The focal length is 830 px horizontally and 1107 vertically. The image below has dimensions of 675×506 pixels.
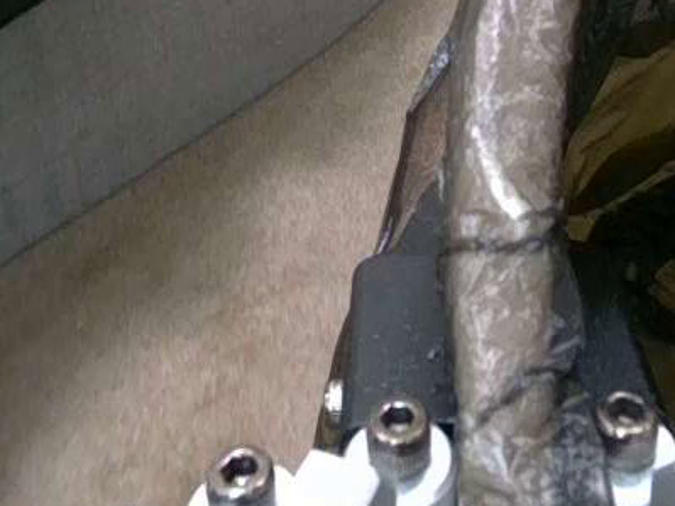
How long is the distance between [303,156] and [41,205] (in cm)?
23.7

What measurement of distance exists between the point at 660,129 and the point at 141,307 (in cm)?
54.3

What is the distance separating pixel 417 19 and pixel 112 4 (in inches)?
14.63

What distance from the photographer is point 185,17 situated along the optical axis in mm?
758

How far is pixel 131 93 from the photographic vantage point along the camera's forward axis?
746 millimetres

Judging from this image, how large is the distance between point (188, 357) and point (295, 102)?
0.285 metres

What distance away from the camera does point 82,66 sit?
2.299 ft

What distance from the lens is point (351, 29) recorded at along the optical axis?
94.0 centimetres

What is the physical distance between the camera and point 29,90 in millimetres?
675

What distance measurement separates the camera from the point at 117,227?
0.750 metres

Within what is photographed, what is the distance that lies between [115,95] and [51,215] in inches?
3.74

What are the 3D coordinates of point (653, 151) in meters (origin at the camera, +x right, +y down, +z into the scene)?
(0.082, -0.020, 0.208)

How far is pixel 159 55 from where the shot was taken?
2.469 ft

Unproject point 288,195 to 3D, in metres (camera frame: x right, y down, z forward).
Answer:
(-0.045, -0.041, 0.778)

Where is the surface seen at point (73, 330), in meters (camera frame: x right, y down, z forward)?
(-0.209, 0.045, 0.682)

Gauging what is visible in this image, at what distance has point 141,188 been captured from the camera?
2.558 ft

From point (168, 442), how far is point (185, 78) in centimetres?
28.8

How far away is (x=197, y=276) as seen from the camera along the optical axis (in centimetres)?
71.2
